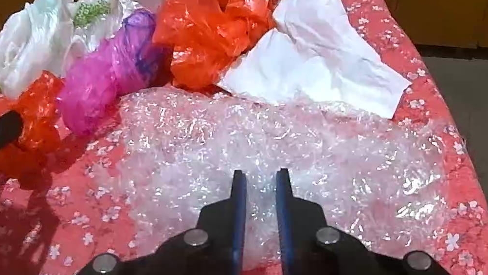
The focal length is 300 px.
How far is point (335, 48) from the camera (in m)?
0.190
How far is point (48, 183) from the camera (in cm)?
17.7
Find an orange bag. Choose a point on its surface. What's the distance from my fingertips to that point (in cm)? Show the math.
Where the fingertips would meet: at (263, 188), depth ≈ 12.9 cm
Orange bag: at (215, 13), depth ≈ 21.9 cm
Ahead = object depth - fingertip depth = 21.9 - 12.9 = 9.0 cm
Right of the fingertips ≈ -3.6 cm
Down from the fingertips ≈ -10.7 cm
Straight-line distance = √(ahead² + right² + down²) = √(9.0² + (-3.6)² + (-10.7)²) = 14.4 cm
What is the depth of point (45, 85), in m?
0.162
